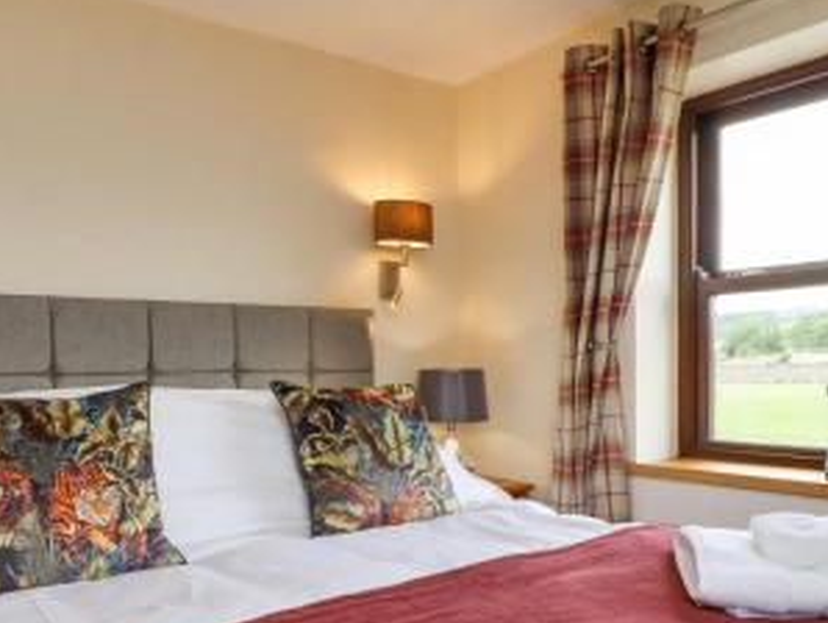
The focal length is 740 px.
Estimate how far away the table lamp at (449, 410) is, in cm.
293.4
